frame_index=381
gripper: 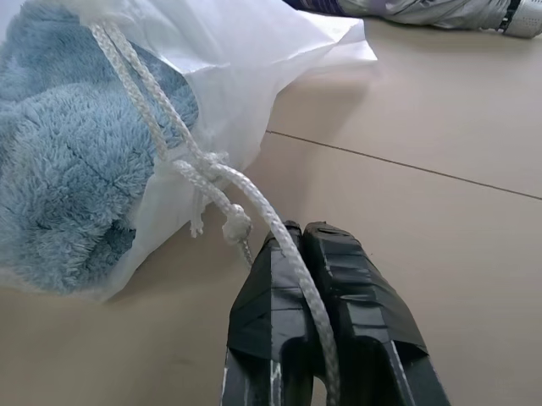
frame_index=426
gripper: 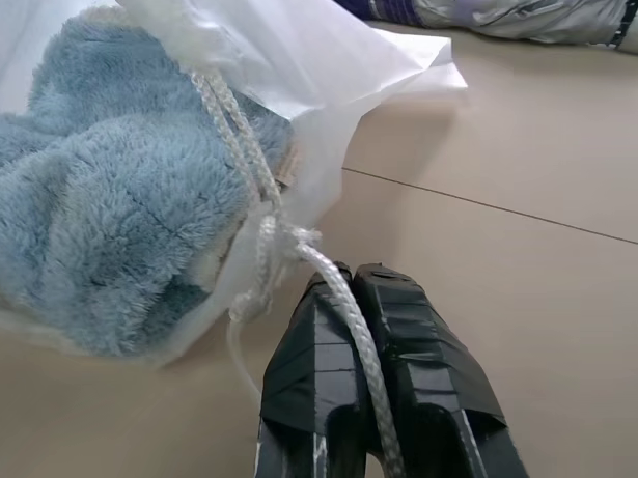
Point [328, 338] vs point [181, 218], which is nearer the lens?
point [328, 338]

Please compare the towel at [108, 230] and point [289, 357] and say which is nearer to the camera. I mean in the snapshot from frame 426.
point [289, 357]

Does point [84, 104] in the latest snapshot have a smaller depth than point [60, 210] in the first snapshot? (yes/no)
No

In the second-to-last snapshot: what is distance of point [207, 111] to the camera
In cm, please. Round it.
11

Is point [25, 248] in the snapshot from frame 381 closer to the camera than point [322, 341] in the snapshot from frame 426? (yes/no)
No

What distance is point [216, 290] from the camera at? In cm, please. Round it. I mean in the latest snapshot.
11

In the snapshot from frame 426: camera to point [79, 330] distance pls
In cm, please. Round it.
10

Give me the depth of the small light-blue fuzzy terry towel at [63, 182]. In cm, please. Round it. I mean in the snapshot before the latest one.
9

